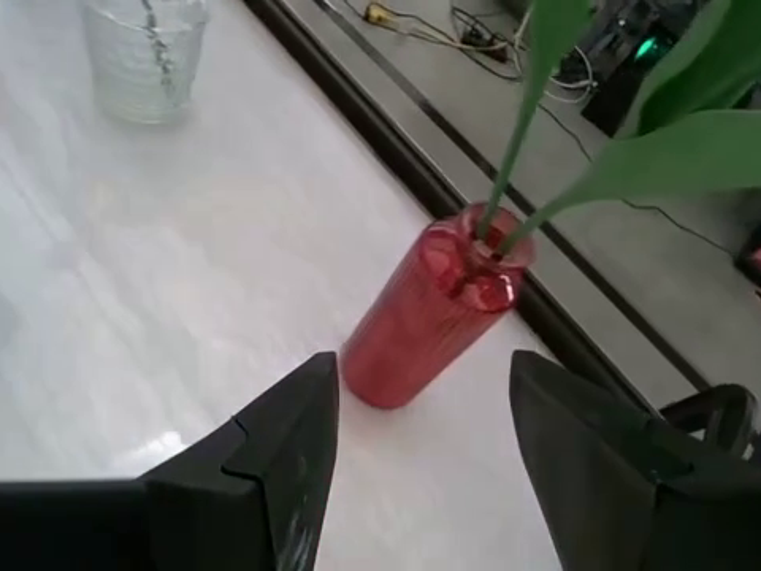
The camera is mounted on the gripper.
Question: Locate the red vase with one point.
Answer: (422, 318)

